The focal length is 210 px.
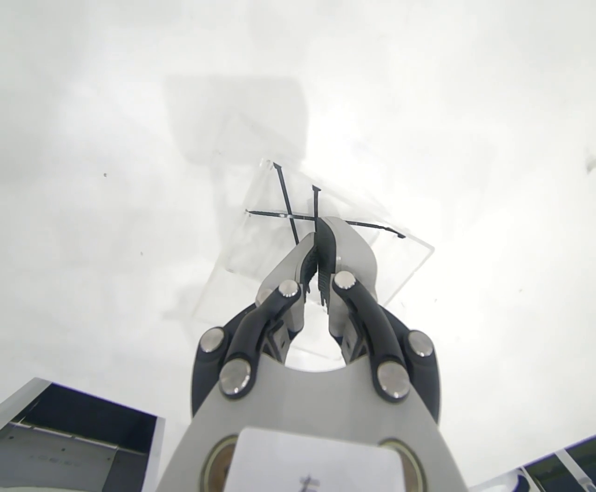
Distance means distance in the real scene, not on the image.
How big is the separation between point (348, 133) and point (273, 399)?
4.81 inches

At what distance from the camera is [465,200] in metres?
0.14

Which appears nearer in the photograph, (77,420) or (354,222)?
(354,222)

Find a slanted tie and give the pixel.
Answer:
(285, 200)

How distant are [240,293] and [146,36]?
0.15 metres

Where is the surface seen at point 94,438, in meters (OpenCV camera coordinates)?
(-0.478, 0.448, 0.439)

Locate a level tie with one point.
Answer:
[372, 225]

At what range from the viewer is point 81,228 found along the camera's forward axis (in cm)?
12.5

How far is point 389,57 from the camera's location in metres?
0.10

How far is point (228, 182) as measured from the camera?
12.3 centimetres

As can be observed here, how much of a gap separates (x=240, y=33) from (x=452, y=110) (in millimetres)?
118

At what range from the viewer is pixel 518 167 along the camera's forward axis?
0.13 meters

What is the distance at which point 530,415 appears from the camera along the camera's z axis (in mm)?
271

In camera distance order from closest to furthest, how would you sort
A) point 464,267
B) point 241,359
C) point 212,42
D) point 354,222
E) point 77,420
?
point 241,359 → point 212,42 → point 354,222 → point 464,267 → point 77,420

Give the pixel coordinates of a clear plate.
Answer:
(406,260)

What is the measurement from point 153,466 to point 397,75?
61.5 cm

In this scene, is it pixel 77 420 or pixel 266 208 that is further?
pixel 77 420

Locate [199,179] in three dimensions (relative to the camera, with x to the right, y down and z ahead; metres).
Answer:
(-0.068, -0.030, 0.121)

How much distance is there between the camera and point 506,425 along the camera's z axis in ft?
0.90

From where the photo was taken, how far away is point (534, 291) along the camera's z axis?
181 millimetres
